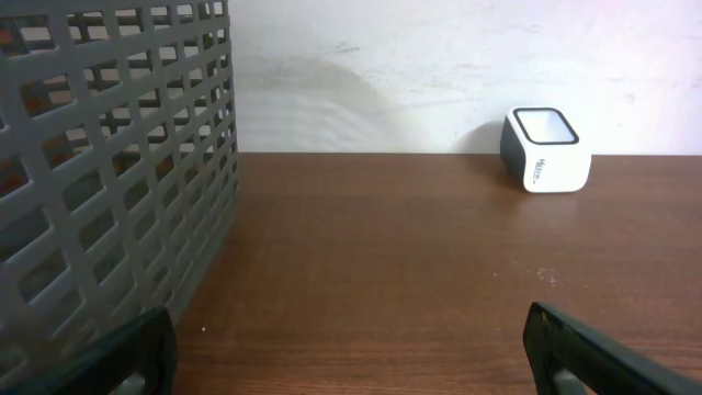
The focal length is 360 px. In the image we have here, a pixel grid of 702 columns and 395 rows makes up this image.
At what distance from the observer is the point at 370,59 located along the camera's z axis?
1.836 feet

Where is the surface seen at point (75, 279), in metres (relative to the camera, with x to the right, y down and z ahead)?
(-0.135, 0.039, 0.171)

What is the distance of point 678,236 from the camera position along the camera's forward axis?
1.322 ft

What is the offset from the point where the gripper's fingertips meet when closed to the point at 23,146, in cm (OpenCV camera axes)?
(-12.9, -5.4, 4.4)

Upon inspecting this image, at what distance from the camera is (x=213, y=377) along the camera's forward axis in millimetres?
262

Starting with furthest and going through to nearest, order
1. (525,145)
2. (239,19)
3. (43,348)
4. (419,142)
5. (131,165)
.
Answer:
1. (419,142)
2. (239,19)
3. (525,145)
4. (131,165)
5. (43,348)

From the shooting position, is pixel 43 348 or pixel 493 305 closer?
pixel 43 348

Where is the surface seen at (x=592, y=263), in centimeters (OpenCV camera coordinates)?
(24.8, 6.8, 36.5)

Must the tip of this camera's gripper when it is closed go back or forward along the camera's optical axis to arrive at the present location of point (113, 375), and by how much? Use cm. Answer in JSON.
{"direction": "back", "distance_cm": 2.3}

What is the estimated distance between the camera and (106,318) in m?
0.197

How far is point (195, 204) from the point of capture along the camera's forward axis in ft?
0.984

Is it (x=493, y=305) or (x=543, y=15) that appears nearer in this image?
(x=493, y=305)

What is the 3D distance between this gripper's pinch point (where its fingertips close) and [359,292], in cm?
24.7

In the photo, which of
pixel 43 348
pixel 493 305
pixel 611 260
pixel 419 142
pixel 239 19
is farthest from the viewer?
pixel 419 142

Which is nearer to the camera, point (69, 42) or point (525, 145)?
point (69, 42)

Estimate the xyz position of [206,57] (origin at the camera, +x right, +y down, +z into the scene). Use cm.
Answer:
(-12.3, -11.8, 29.8)

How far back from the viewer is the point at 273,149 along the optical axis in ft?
2.109

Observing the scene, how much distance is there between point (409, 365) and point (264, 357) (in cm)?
11.2

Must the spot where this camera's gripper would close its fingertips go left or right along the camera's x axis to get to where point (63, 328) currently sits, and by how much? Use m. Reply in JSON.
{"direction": "left", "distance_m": 0.135}

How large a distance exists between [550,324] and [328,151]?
0.571 m

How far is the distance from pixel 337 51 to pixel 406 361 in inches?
18.12

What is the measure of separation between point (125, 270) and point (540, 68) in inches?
23.49

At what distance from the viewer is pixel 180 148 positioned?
0.281 m

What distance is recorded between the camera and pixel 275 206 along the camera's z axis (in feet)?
1.561

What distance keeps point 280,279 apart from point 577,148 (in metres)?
0.414

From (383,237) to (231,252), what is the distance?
169mm

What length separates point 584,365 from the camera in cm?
7.2
